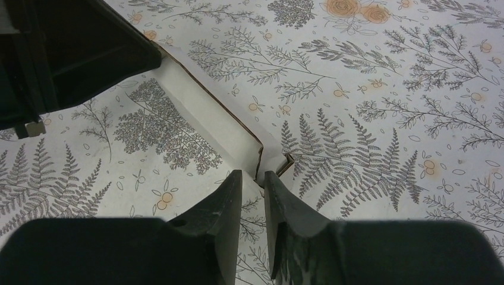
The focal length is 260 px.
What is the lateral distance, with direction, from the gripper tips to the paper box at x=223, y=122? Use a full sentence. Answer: The lateral offset of the paper box at x=223, y=122 from the gripper fingertips is 1.9 cm to the left.
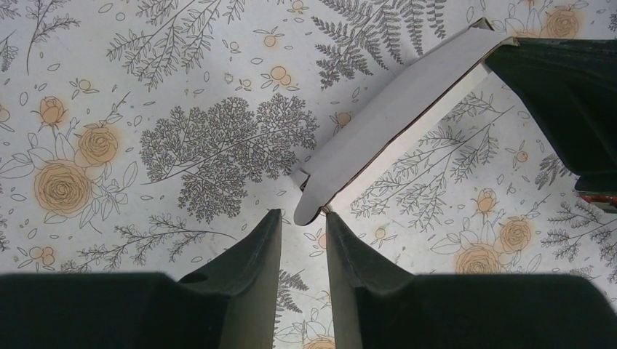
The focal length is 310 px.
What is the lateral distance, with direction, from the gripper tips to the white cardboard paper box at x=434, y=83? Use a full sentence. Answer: The lateral offset of the white cardboard paper box at x=434, y=83 from the gripper fingertips is 6.3 cm to the right.
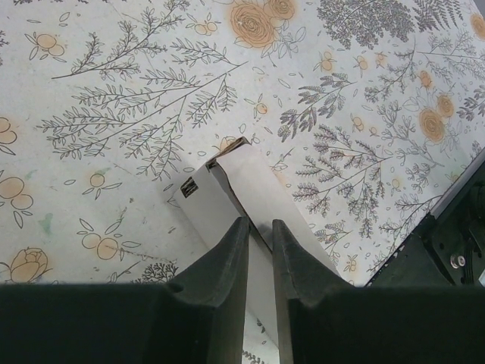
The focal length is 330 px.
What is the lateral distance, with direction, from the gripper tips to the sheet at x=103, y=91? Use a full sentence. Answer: The lateral offset of the sheet at x=103, y=91 from the gripper fingertips is 10.5 cm to the left.
